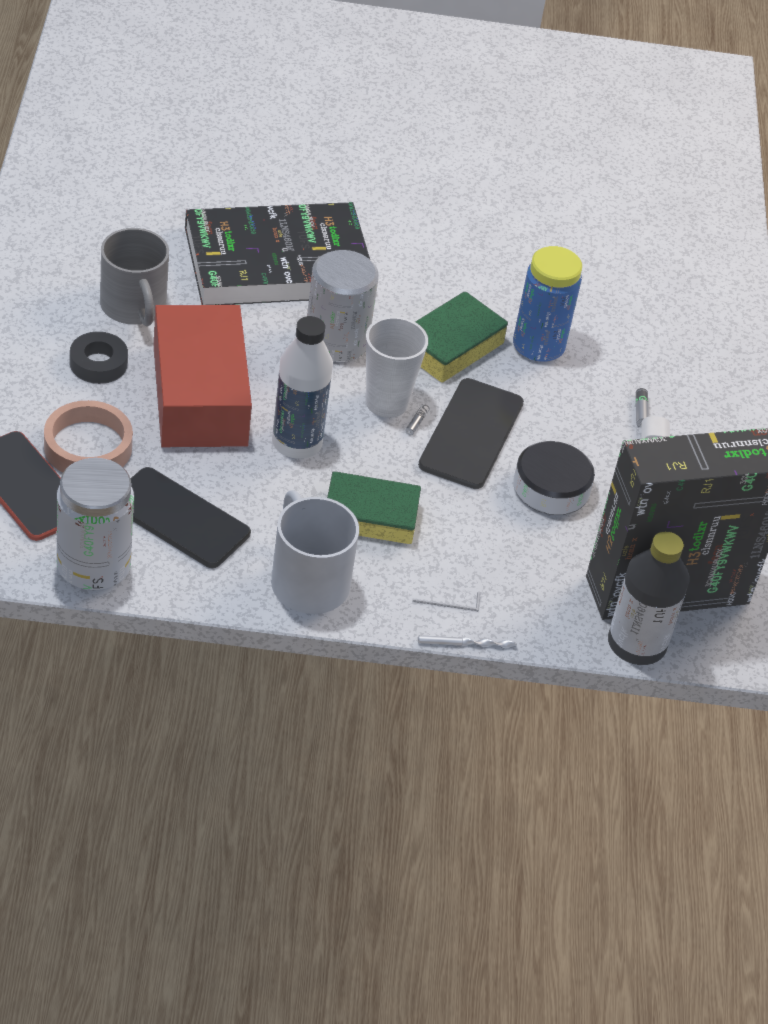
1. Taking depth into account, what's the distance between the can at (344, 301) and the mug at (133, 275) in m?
~0.24 m
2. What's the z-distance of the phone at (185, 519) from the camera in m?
~2.29 m
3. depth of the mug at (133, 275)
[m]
~2.44 m
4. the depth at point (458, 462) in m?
~2.39 m
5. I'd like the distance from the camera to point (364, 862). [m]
~2.98 m
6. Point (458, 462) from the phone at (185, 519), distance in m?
~0.31 m
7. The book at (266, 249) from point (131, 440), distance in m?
~0.35 m
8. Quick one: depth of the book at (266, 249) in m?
~2.57 m
